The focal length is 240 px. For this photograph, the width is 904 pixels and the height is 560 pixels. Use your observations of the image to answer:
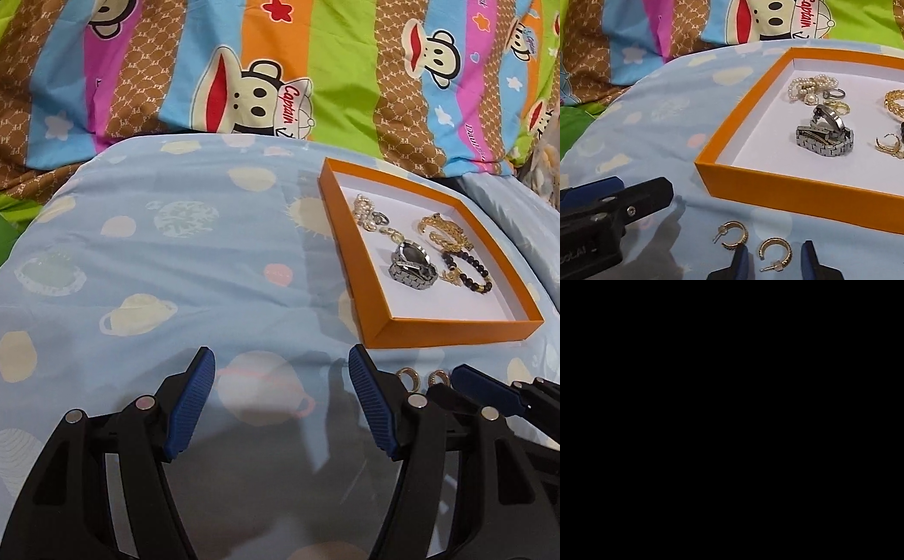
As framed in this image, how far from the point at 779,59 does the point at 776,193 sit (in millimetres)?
172

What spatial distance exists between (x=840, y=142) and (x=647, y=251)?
150 millimetres

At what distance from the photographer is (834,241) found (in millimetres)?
113

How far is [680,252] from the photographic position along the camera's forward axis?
0.440ft

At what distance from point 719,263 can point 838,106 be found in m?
0.168

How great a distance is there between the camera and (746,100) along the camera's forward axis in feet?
0.641

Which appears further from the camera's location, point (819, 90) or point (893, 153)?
point (819, 90)

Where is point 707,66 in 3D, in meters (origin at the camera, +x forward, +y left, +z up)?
(0.361, 0.039, 0.112)

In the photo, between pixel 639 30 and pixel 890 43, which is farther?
pixel 639 30

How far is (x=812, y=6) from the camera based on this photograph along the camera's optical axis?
424mm

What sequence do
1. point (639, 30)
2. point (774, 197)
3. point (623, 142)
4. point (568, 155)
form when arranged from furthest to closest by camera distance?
point (639, 30) → point (568, 155) → point (623, 142) → point (774, 197)

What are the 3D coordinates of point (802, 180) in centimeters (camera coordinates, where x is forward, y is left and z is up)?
(11.1, -3.3, -1.9)

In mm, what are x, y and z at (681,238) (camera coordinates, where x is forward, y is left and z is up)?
(143, 33, -60)

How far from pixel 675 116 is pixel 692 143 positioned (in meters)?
0.065

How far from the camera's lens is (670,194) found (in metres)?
0.144

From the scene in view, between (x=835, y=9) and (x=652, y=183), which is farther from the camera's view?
(x=835, y=9)

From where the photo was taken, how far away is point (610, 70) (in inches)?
21.85

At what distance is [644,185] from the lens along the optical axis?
134 millimetres

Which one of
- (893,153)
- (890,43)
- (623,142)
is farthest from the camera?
(890,43)

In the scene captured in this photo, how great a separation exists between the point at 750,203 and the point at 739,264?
52 millimetres

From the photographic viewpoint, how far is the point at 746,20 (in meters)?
0.467

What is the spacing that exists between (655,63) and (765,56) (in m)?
0.368

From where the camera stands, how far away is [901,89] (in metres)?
0.215
